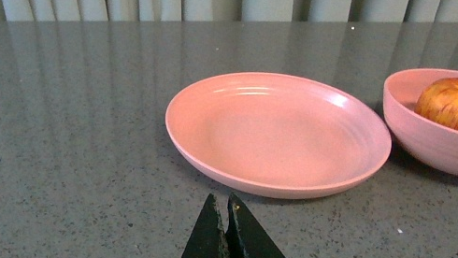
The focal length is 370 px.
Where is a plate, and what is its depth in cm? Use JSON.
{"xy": [279, 133], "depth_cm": 35.2}
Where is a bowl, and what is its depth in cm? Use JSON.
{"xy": [436, 142], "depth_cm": 27.2}
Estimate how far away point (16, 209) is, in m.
0.270
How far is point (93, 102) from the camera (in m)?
0.417
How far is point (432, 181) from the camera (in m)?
0.298
